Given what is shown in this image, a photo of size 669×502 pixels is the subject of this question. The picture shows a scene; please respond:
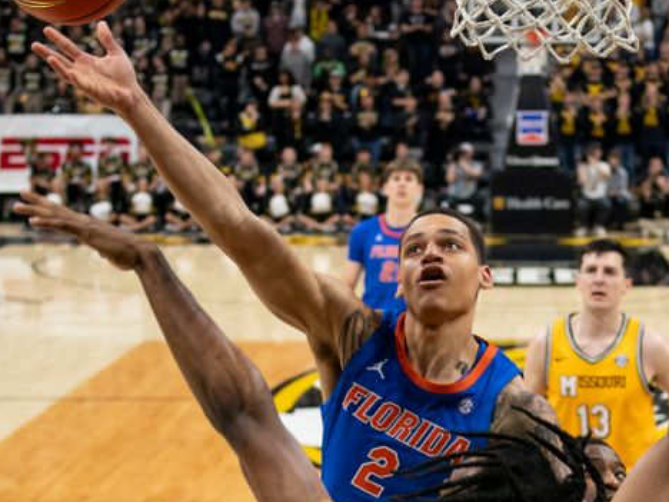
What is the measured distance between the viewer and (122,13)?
764 inches

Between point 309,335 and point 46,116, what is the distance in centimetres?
1447

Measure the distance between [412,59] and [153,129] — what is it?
1549cm

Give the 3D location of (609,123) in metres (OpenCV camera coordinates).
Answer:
(3.32, -1.54, 16.60)

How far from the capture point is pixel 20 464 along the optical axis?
293 inches

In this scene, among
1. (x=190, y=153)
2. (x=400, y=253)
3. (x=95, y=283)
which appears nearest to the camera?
(x=190, y=153)

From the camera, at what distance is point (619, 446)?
5349mm

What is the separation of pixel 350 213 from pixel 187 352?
14.3 metres

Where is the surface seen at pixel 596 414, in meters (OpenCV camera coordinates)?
(1.04, 0.64, 5.44)

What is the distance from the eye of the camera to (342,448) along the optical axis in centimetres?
333

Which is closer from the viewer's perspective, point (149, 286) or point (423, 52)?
point (149, 286)

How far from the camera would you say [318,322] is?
348 cm

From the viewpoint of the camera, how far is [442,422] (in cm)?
332

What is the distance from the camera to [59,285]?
13.0 meters

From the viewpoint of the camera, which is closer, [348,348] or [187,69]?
[348,348]

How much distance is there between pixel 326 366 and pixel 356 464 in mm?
359

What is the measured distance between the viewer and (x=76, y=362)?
9.76 m

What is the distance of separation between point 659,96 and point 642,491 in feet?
49.1

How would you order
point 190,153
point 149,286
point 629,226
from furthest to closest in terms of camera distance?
1. point 629,226
2. point 190,153
3. point 149,286

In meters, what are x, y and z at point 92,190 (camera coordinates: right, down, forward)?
(-2.88, -0.72, 16.76)

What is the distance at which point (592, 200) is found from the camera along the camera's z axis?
52.4 ft

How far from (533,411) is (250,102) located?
14758 millimetres

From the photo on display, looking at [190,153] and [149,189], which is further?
[149,189]
